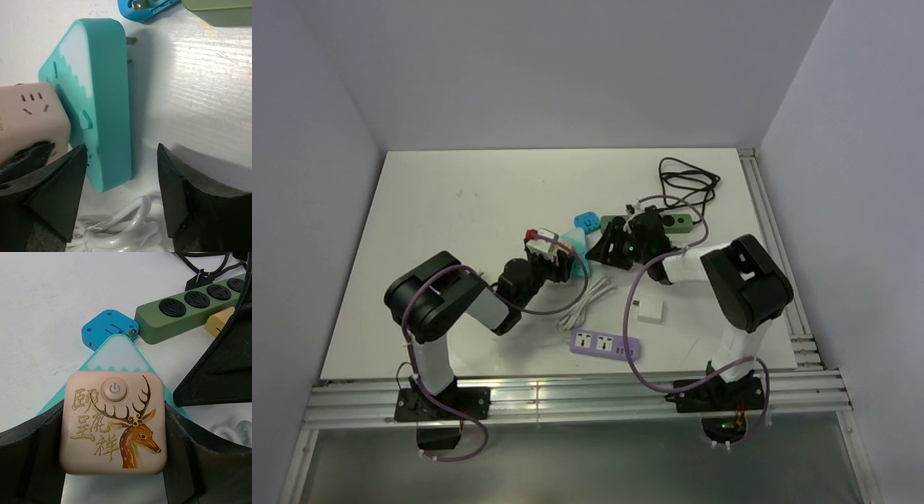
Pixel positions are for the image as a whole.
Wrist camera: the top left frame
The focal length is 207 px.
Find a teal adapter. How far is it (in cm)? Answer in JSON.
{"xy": [105, 104], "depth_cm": 14.0}
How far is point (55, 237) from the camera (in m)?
0.089
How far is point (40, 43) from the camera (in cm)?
28.6
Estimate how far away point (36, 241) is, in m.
0.075
